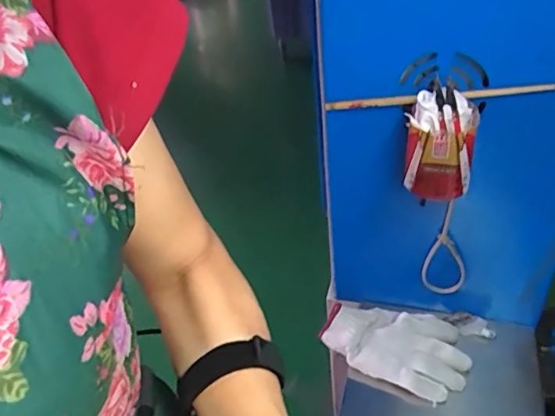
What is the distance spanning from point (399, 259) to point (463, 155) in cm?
26.8

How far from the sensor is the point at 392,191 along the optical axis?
0.71 meters

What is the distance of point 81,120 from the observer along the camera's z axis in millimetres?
216

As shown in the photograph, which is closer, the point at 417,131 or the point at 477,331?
the point at 417,131

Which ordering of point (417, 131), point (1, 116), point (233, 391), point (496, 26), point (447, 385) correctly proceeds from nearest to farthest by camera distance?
point (1, 116), point (233, 391), point (417, 131), point (447, 385), point (496, 26)

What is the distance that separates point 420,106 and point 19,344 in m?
0.43

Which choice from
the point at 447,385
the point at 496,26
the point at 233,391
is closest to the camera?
the point at 233,391

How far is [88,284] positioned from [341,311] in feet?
1.72

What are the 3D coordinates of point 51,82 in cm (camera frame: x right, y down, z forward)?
(-8.6, -4.8, 20.3)

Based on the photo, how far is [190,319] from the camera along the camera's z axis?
1.244 ft

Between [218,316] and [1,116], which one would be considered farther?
[218,316]

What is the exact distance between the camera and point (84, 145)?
23.0cm

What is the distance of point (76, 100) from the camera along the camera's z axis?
8.30 inches

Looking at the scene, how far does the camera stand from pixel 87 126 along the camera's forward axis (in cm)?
21.8

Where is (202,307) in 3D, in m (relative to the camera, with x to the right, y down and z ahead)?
(-0.053, 0.070, 0.374)

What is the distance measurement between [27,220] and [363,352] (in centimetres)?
55.0

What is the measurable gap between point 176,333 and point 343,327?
1.181 feet

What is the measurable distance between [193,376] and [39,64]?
0.24 metres

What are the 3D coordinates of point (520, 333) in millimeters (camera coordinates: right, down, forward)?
(326, 168, 719)

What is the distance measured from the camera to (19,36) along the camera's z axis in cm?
19.6

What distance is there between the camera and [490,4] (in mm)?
720

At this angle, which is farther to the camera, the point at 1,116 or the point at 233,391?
the point at 233,391

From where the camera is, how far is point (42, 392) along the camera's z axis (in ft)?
0.66
